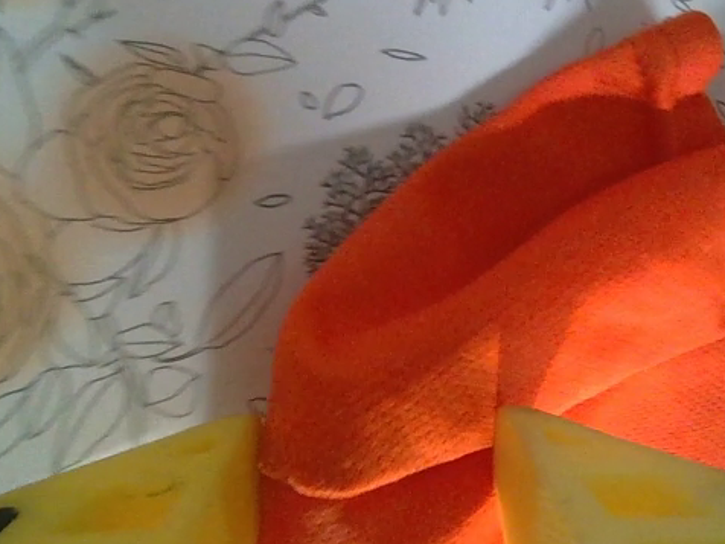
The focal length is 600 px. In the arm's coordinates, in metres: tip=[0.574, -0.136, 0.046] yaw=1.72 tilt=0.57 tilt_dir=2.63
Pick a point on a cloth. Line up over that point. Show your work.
Cloth: at (632, 275)
Spot straight below the gripper: (380, 440)
Offset right in the image ~ 0.040 m
Offset up in the image ~ 0.025 m
Image right, in the arm's axes = (cos(yaw), sin(yaw)) = (cos(1.72), sin(1.72)) = (-0.149, 0.989)
Image up, in the arm's axes = (-sin(yaw), cos(yaw)) = (-0.989, -0.149)
Move = offset right * image right + offset up * image up = 0.040 * (-0.149, 0.989) + 0.025 * (-0.989, -0.149) = (-0.031, 0.036) m
New position = tip + move = (0.574, -0.136) + (-0.031, 0.036) = (0.543, -0.100) m
Distance to move = sqrt((-0.031)**2 + 0.036**2) = 0.048 m
Lined up before moving (within 0.02 m)? 0.048 >= 0.02, so no
